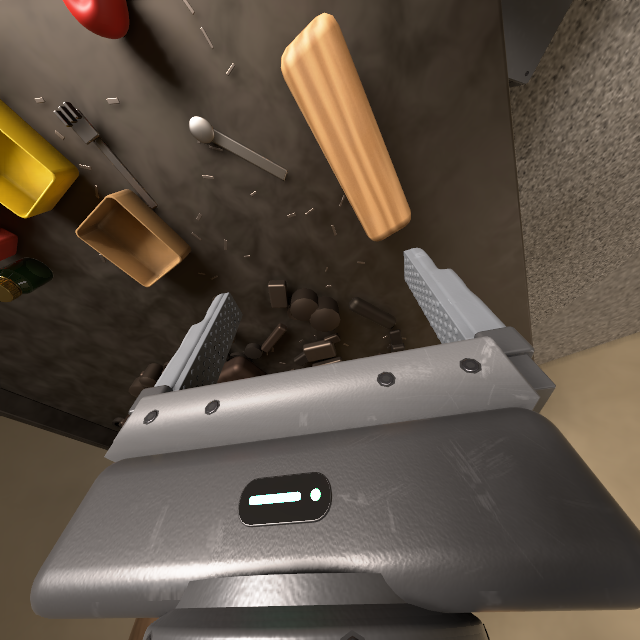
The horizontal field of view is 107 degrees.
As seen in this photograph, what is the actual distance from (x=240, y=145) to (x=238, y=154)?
0.49 inches

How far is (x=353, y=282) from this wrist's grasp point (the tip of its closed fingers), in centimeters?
38.2

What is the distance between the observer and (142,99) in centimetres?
32.7

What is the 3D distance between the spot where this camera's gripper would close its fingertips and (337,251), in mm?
345

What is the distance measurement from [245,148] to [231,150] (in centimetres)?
2.2

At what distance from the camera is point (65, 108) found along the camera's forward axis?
12.60 inches

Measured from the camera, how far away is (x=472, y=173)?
396 mm

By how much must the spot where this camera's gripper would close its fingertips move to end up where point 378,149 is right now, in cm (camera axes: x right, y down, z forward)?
(7.9, -20.2, 15.8)

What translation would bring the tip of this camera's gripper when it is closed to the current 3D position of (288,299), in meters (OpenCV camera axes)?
(-0.069, -0.024, 0.383)

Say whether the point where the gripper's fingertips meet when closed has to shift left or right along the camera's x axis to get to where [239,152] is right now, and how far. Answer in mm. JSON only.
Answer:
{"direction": "left", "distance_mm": 121}

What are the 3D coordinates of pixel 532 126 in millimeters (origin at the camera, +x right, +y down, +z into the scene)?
(925, -842, 1031)

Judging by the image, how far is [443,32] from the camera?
11.68 inches

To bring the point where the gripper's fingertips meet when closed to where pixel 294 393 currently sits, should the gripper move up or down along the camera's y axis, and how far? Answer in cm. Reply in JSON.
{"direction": "down", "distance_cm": 4.3}

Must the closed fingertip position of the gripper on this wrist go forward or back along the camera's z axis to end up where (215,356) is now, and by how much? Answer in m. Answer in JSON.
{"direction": "back", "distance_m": 0.028}

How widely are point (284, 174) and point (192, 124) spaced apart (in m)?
0.139

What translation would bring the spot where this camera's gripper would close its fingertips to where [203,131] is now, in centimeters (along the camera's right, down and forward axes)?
(-16.5, -24.9, 18.7)

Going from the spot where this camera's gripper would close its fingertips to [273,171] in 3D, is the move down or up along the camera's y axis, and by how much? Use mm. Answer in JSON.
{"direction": "up", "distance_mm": 216}

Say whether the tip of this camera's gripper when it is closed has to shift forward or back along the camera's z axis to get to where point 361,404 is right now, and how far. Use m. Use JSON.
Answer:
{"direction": "back", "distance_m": 0.095}

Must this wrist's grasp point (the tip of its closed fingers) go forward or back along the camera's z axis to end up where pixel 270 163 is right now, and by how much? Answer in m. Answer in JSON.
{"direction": "forward", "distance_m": 0.221}

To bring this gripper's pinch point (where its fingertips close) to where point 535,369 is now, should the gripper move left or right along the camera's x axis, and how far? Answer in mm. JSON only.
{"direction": "right", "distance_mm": 64}
